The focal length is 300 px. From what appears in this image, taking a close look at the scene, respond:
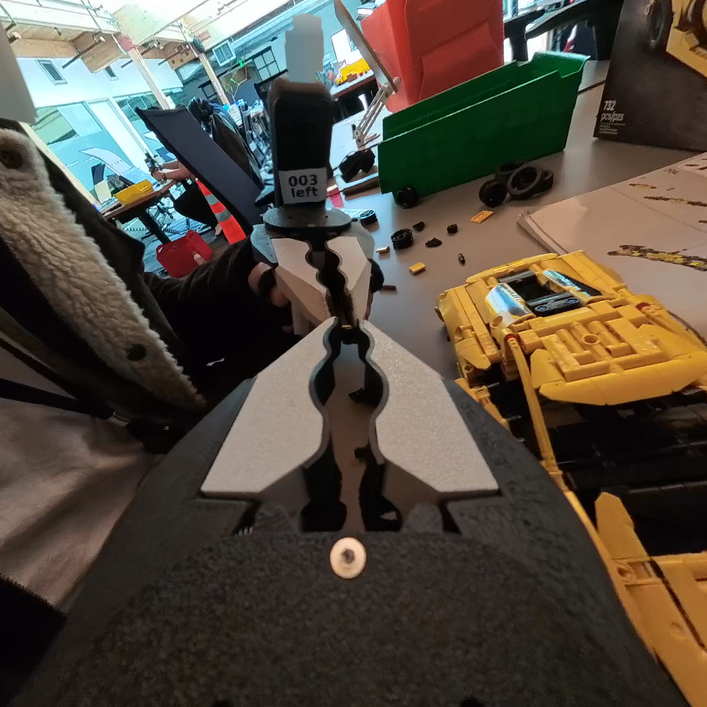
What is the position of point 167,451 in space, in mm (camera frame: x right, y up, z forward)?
(-179, -94, 286)

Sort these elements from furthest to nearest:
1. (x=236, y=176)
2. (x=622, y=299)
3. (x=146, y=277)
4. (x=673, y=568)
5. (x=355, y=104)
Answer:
(x=355, y=104)
(x=236, y=176)
(x=146, y=277)
(x=622, y=299)
(x=673, y=568)

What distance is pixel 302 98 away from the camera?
7.73 inches

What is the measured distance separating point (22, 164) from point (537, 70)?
726mm

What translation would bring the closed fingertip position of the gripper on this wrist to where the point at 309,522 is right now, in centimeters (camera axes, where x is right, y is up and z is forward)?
(-2.9, -13.1, 5.2)

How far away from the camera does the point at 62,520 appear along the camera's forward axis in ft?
0.711

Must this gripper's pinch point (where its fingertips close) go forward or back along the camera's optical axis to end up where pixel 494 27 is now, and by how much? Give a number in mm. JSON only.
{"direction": "forward", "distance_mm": 630}

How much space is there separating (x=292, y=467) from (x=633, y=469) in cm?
15.0

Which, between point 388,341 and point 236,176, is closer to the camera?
point 388,341

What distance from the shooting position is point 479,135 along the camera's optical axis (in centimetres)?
44.4

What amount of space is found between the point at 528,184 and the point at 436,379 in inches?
17.15

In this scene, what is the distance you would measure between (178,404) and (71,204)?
18.7 centimetres

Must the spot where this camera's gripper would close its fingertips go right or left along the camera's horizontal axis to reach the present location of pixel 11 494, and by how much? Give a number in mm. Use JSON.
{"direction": "left", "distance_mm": 226}

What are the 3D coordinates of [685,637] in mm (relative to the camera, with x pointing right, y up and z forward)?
(108, -93, 97)

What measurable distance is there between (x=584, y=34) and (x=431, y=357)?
126.1cm

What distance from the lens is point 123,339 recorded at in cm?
24.4

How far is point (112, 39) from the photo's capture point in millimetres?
4524

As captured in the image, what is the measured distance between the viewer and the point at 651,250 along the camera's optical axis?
0.257m

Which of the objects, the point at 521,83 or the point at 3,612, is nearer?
the point at 3,612

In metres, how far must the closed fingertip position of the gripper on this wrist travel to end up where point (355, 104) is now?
3.861

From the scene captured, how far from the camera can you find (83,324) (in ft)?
0.726

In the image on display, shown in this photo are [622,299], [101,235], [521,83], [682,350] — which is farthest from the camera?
[521,83]

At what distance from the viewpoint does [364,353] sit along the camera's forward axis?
0.402 ft

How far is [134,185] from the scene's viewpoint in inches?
109.85

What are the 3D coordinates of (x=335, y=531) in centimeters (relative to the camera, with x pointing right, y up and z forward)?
(-1.2, -11.7, 19.5)

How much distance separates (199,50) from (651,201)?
7.273m
